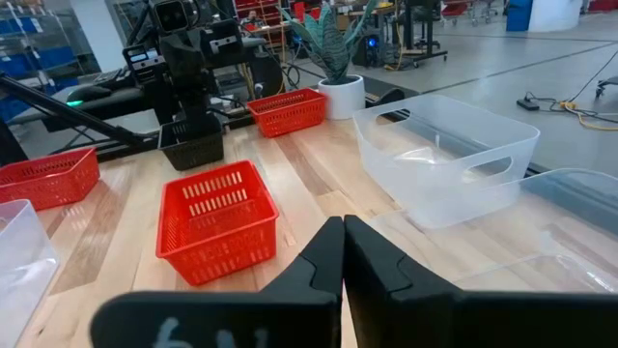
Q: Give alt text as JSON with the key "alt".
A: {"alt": "A black gripper over a wooden table with red baskets, a black basket, clear plastic bins and a potted plant"}
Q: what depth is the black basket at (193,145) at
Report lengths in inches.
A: 21.8 inches
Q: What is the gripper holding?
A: The gripper isn't holding anything.
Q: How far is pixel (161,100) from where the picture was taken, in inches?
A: 42.3 inches
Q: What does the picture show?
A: A black gripper is above a wooden table holding red and black baskets, translucent plastic bins and a plant in a white pot, with a workshop-like room behind.
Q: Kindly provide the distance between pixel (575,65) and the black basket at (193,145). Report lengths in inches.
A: 165.3 inches
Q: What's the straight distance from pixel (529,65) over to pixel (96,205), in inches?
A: 171.6 inches
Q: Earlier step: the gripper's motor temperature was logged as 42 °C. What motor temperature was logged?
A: The logged motor temperature was 42 °C.
